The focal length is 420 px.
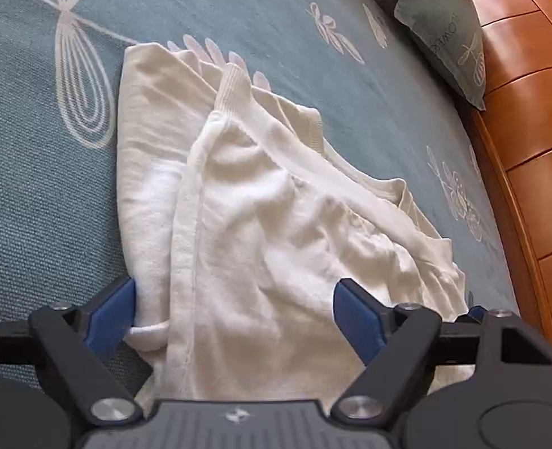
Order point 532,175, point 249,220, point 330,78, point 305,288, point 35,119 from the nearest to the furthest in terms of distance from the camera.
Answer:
point 35,119, point 249,220, point 305,288, point 330,78, point 532,175

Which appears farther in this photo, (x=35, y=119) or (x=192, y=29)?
(x=192, y=29)

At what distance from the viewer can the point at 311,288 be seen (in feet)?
0.770

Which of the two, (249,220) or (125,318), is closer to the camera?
(125,318)

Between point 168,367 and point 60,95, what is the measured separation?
0.126 m

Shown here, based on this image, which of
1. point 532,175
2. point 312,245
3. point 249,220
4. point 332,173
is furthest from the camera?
point 532,175

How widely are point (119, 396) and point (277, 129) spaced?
0.226 meters

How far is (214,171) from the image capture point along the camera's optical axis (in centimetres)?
20.2

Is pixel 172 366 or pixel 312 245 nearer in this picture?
pixel 172 366

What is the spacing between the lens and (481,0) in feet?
4.015

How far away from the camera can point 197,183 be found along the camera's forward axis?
187 mm

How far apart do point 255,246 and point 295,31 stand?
304 mm

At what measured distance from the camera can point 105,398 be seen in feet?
0.212

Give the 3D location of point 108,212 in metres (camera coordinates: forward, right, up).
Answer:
(0.169, -0.071, 0.004)

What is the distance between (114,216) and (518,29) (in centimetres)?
142.9

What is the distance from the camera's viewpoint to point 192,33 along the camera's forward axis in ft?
0.885

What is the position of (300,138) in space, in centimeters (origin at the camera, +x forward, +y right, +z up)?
(31.4, 1.9, 6.4)

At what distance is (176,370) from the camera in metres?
0.140

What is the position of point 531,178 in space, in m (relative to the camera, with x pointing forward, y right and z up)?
(0.956, 0.676, 0.102)

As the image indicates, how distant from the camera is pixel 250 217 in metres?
0.211

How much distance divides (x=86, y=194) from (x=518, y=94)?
1.241m

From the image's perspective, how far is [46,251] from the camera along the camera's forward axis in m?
0.141
